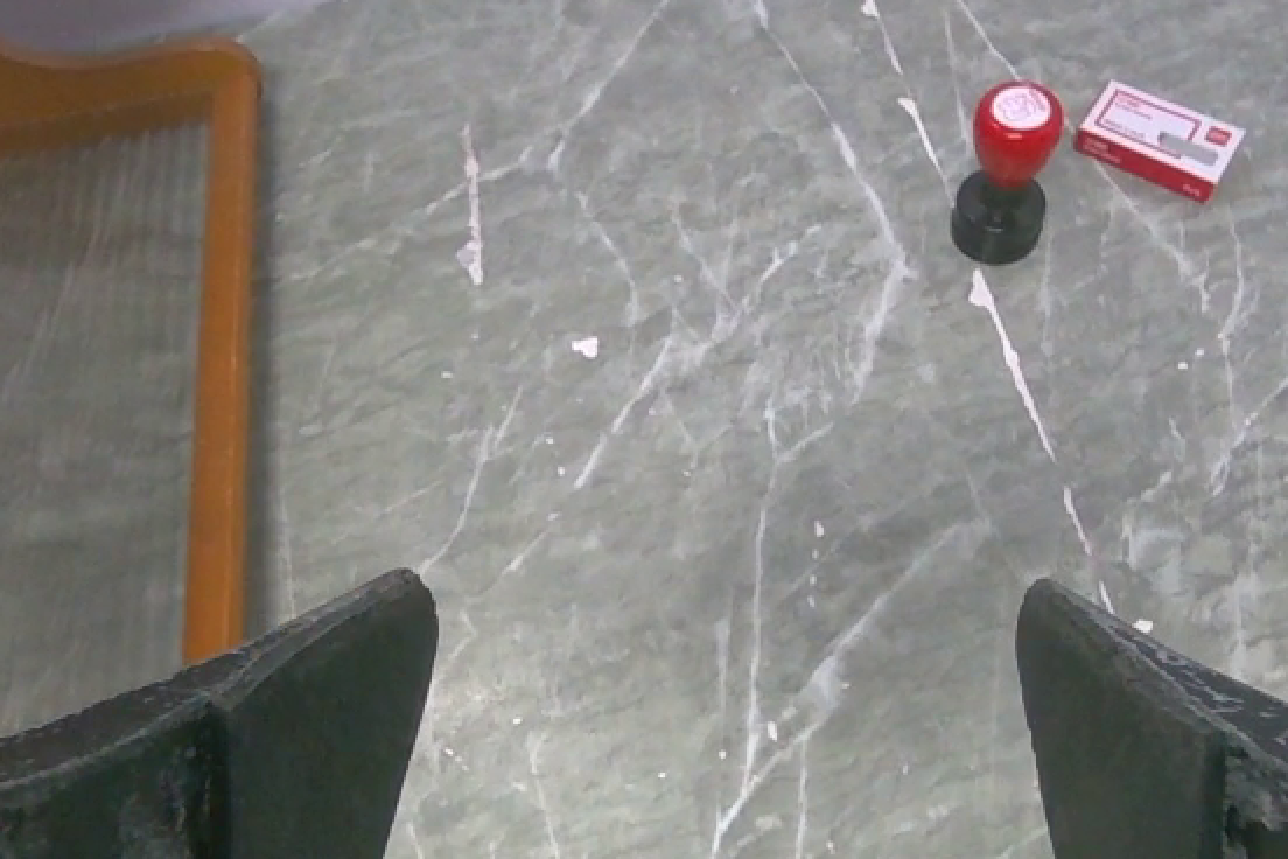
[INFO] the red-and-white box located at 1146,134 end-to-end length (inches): 3
